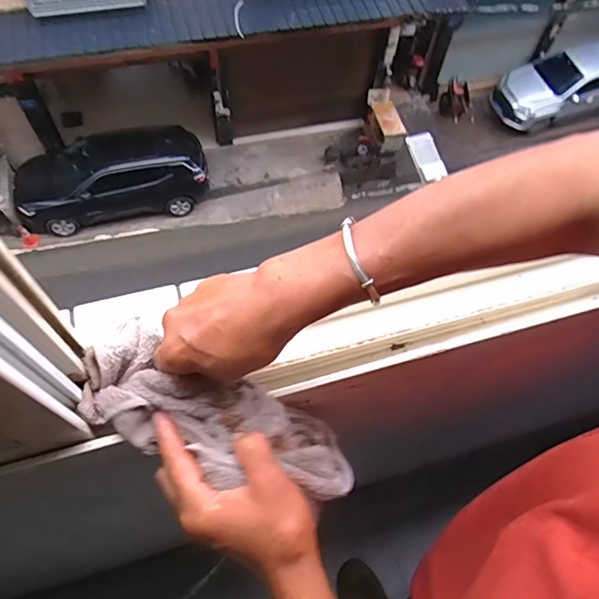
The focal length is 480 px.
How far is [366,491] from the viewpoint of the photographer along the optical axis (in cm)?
120.0

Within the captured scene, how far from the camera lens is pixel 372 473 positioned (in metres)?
1.184

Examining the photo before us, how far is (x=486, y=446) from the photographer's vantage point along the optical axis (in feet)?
3.716

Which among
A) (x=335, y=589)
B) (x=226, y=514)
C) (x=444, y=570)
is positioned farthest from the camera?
(x=335, y=589)

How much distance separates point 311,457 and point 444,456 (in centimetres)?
87.7

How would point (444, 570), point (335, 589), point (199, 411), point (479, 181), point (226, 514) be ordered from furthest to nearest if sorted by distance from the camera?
point (335, 589) → point (444, 570) → point (199, 411) → point (226, 514) → point (479, 181)

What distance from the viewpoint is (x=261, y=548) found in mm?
319

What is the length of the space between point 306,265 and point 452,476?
1041mm

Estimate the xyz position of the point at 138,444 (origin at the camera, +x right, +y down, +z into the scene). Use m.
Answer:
(-0.122, 0.111, 0.366)

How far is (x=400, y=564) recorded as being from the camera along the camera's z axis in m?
1.160

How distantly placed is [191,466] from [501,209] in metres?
0.266

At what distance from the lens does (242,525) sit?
319mm

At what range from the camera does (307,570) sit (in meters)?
0.322

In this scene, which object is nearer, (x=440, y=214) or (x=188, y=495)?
(x=440, y=214)

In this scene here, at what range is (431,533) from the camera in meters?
1.170

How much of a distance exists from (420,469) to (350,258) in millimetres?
1036

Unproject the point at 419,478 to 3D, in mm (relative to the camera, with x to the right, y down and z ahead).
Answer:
(296, 442, 1187)

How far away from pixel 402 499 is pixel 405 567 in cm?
15.5

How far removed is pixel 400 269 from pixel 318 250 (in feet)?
0.181

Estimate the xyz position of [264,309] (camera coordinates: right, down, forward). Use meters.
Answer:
(-0.023, 0.006, 0.311)

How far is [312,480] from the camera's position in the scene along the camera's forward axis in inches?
14.91

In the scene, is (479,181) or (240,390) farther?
(240,390)

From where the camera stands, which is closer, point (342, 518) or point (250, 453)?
point (250, 453)
